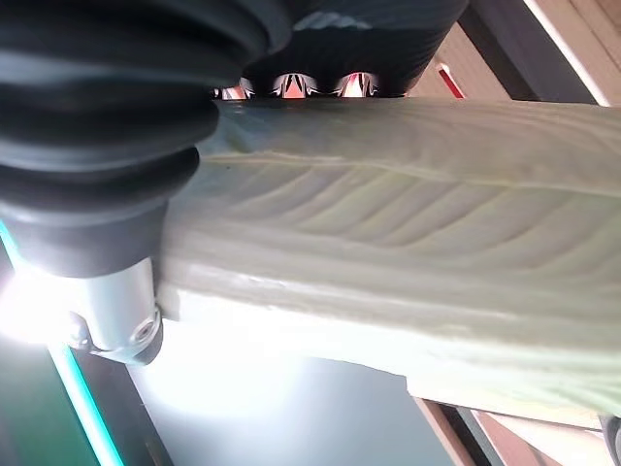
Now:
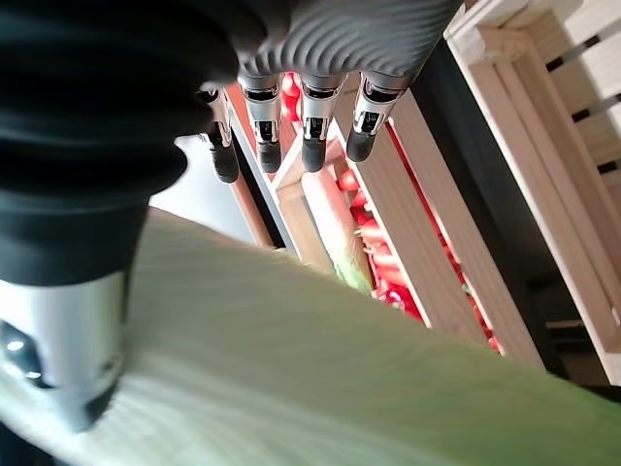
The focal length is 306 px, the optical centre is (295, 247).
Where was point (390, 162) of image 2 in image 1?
hidden
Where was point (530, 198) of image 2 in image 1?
hidden
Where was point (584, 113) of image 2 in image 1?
out of view
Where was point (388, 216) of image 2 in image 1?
hidden
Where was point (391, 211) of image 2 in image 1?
hidden
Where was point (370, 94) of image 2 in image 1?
on the gripper
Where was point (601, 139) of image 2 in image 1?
out of view
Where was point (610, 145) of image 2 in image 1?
out of view
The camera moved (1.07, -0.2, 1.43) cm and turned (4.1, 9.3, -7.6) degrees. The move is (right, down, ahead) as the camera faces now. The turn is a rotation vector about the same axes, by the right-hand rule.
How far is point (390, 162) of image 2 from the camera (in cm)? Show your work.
Same point in image 1: hidden, so can't triangulate
Depth by eye ≈ 42.1 cm
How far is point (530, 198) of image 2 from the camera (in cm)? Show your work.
Same point in image 1: hidden, so can't triangulate
Depth by eye ≈ 40.6 cm
